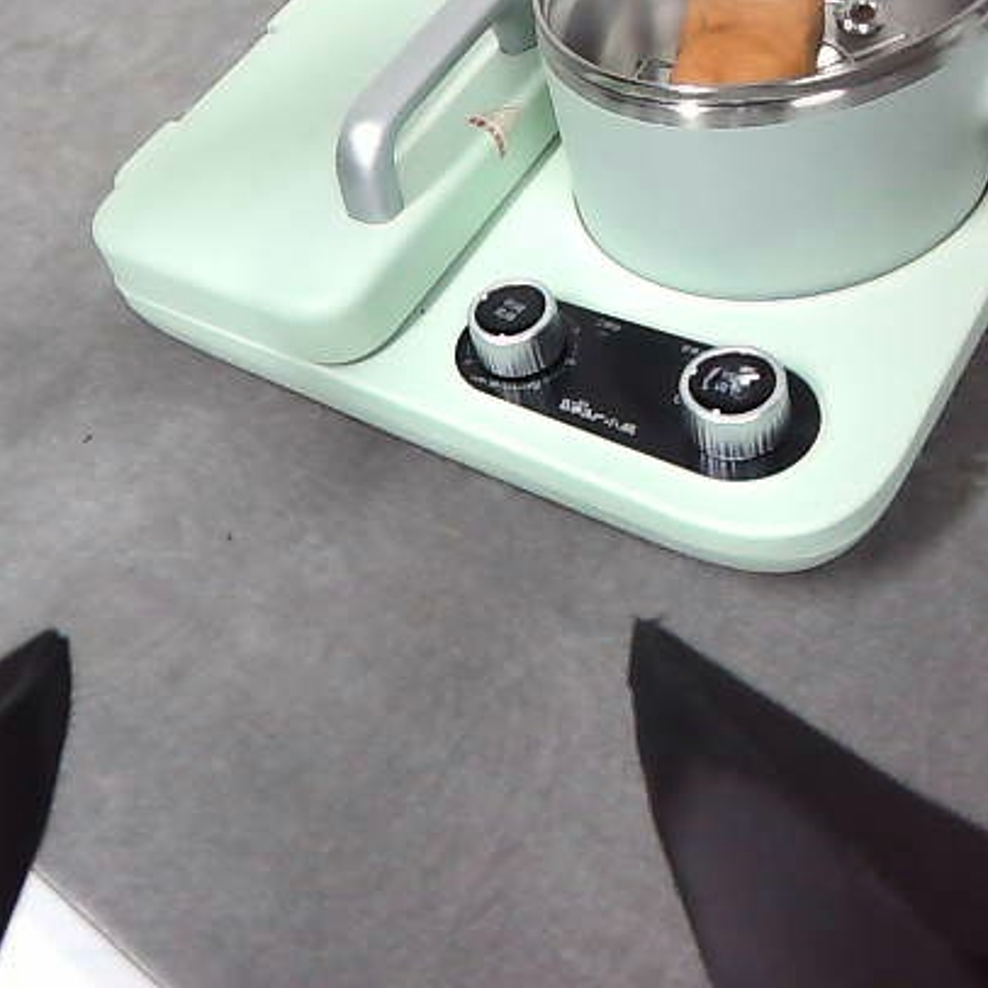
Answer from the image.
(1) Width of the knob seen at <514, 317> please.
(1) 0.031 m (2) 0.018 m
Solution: 1
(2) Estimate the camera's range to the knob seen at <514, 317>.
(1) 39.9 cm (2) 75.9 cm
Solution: 1
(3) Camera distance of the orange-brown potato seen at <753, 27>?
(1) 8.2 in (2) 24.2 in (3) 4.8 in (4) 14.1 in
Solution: 4
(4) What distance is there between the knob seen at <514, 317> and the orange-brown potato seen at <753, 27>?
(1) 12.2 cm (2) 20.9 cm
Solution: 1
